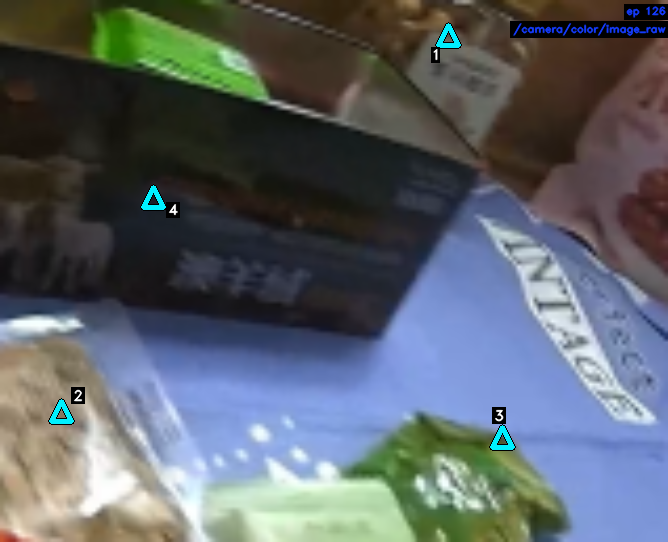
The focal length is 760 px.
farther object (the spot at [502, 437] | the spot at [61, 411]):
the spot at [502, 437]
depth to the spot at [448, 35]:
366 millimeters
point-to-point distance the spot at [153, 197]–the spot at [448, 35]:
200 millimeters
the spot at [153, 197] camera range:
229 millimeters
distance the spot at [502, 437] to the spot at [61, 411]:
155 millimeters
